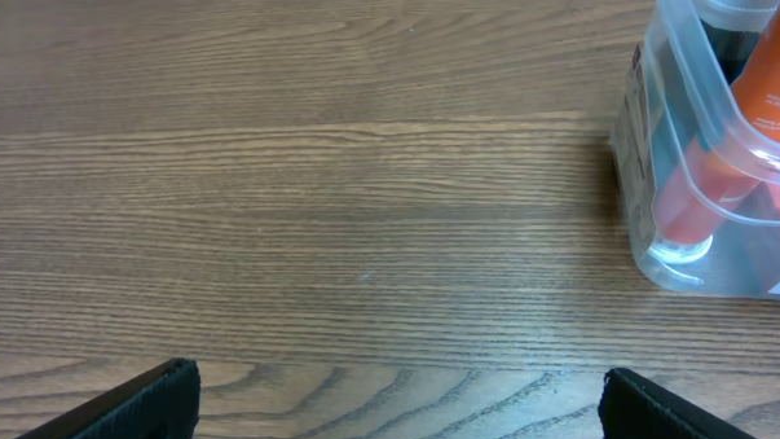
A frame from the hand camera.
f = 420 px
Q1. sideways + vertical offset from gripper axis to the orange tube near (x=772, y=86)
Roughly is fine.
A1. Move 11 cm right and 6 cm up.

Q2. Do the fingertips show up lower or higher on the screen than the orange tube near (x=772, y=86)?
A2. The fingertips are lower in the 2D image.

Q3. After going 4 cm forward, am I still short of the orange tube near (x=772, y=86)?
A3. Yes.

